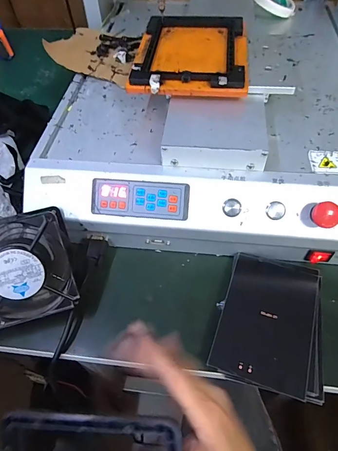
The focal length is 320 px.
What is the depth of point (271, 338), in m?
0.37
